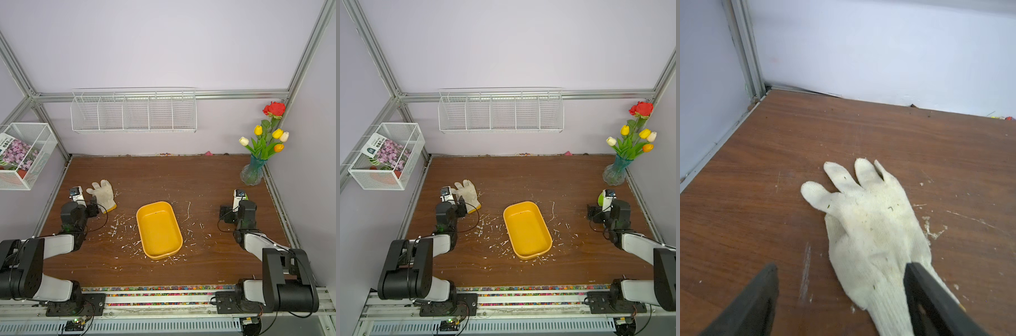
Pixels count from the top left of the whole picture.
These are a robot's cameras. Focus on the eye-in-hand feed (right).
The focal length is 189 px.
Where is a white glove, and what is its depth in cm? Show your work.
Pixel: (871, 227)
Endpoints: (832, 267), (919, 224)
Span in the image = √((919 − 832)² + (267 − 224)²) = 97 px
Actual span ≈ 10.6 cm
Distance from the camera = focal length × actual span / span in the image = 189 × 10.6 / 97 = 20.7 cm
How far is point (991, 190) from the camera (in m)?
0.27
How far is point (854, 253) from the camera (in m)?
0.18
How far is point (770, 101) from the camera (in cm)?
40.2
